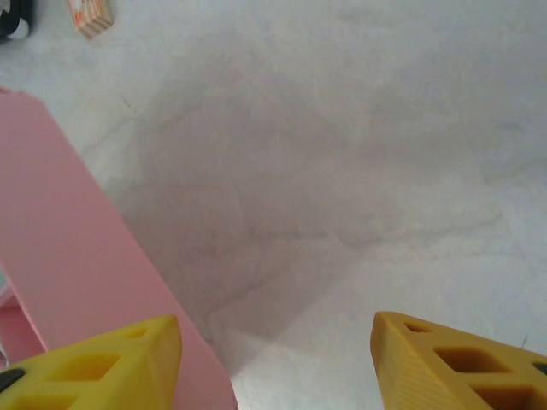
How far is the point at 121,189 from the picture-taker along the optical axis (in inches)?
10.68

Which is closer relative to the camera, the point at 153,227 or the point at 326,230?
the point at 326,230

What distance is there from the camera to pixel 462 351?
0.070m

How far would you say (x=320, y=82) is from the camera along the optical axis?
0.231m

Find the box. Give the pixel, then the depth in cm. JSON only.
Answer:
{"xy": [60, 239], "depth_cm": 10.7}

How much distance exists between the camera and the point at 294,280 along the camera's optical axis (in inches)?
8.78

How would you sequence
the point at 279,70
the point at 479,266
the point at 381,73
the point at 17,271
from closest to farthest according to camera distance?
the point at 17,271 < the point at 479,266 < the point at 381,73 < the point at 279,70

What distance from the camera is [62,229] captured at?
110 mm

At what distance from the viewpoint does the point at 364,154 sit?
0.218 meters

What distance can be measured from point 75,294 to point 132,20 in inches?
10.60

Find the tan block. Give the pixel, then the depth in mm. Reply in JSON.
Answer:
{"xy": [90, 15], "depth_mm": 281}

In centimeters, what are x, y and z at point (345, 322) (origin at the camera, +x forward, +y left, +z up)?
(21.1, -4.8, -7.3)

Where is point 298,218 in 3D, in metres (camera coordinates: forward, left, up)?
(0.226, -0.020, -0.008)

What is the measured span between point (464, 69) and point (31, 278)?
0.242m

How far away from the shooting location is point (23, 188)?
11.4 centimetres

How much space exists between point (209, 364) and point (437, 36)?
8.98 inches

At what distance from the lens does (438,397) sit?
2.27 inches

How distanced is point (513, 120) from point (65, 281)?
0.236 metres

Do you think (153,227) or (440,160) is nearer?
(440,160)
